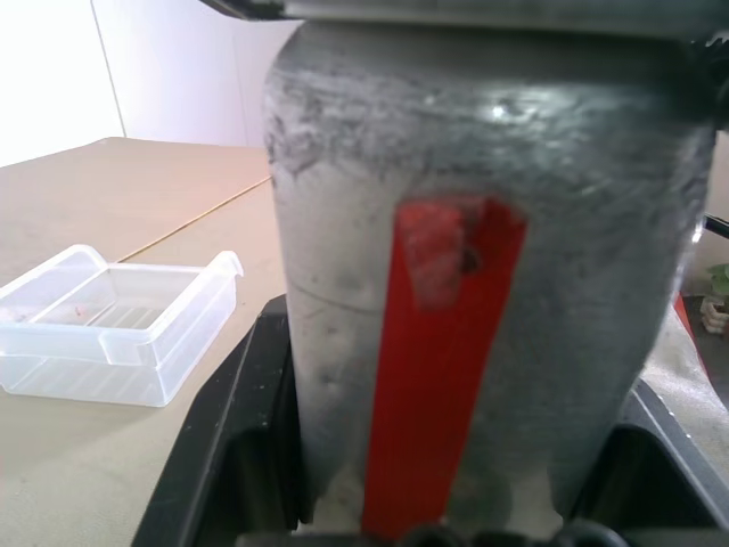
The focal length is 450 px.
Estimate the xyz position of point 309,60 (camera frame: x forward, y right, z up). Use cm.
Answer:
(5.3, -0.7, 2.5)

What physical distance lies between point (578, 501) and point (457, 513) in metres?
0.02

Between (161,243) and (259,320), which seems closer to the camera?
(259,320)

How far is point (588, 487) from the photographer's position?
2.53 inches

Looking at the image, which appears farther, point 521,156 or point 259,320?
point 259,320

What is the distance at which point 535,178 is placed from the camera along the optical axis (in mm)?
49

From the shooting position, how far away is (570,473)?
0.06 metres

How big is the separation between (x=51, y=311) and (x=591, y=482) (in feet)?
0.90

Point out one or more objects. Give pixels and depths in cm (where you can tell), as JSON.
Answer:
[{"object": "box", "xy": [113, 325]}, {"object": "jar", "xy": [478, 296], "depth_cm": 5.6}]

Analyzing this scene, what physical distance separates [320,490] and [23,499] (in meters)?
0.17

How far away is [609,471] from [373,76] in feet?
0.20

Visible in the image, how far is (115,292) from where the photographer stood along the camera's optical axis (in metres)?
0.27

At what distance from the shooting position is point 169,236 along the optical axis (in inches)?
15.80

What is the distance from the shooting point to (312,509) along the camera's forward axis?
0.215 ft

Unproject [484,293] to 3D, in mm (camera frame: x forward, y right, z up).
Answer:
(55, 14, -3)

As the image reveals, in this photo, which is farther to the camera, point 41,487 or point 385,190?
point 41,487

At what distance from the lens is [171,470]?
55 millimetres

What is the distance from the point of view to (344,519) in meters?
0.06
